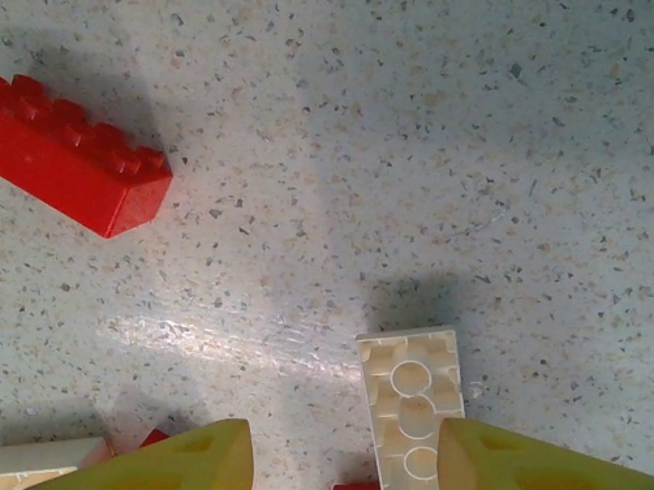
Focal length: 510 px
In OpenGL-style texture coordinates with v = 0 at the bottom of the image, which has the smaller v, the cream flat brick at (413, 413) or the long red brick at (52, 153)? the cream flat brick
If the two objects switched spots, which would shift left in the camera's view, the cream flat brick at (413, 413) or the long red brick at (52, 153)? the cream flat brick
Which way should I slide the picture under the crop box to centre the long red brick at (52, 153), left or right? right
